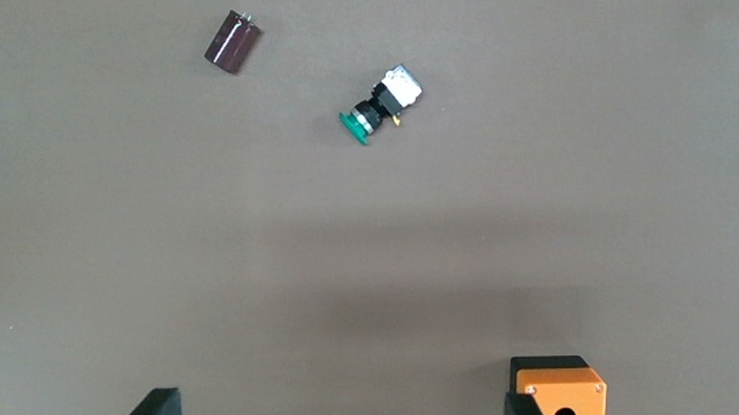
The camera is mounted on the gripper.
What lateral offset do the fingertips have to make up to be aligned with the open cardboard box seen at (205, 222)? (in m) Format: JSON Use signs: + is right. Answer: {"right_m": null}
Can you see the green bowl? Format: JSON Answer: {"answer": false}
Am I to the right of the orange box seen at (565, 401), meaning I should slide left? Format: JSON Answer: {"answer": false}
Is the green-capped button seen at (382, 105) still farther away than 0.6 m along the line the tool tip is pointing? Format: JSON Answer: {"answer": false}
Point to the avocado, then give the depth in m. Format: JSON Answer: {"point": null, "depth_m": null}
